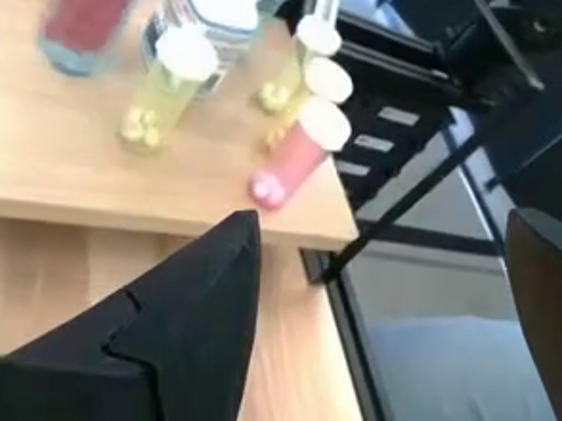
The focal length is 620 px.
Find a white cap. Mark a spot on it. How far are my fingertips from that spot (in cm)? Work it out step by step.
Where the fingertips would meet: pixel (385, 239), depth ≈ 11.0 cm
White cap: pixel (324, 121), depth ≈ 29.3 cm
Ahead = object depth - fingertip depth = 29.3 - 11.0 = 18.3 cm
Right of the fingertips ≈ -1.2 cm
Down from the fingertips ≈ -2.3 cm
Distance = √(ahead² + right² + down²) = √(18.3² + (-1.2)² + (-2.3)²) = 18.5 cm
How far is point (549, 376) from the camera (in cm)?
9.0
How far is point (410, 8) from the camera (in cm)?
266.2
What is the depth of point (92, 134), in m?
0.29
